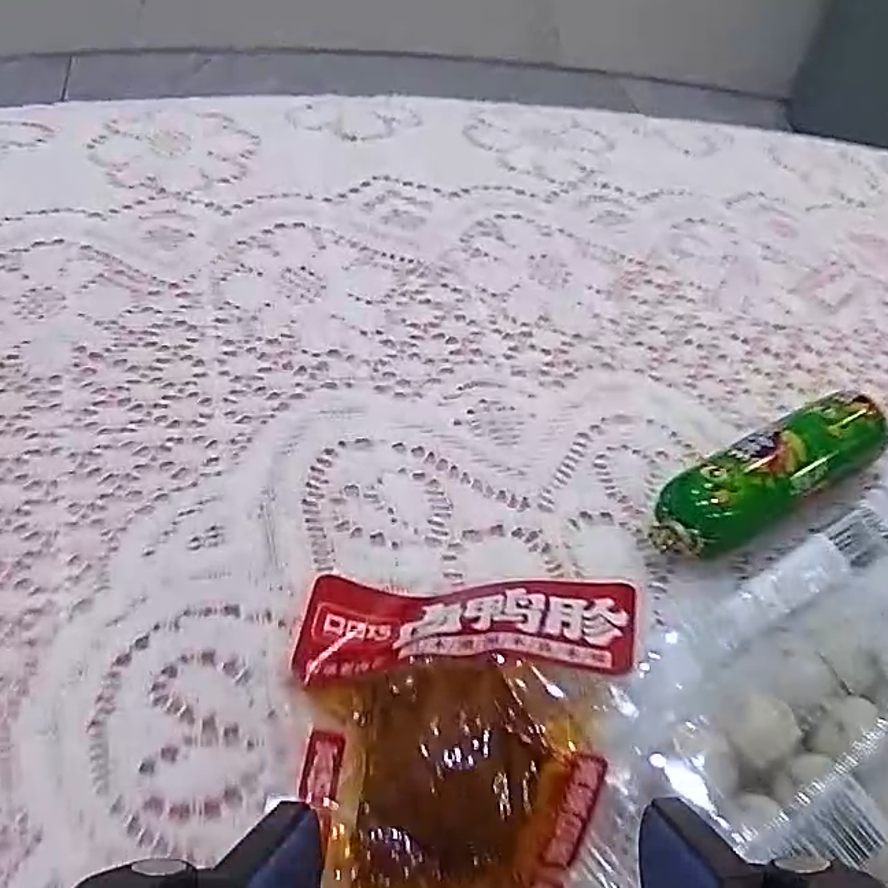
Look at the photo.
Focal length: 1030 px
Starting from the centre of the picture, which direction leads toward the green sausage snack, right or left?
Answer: Right.
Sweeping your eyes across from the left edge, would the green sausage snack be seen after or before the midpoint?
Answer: After.
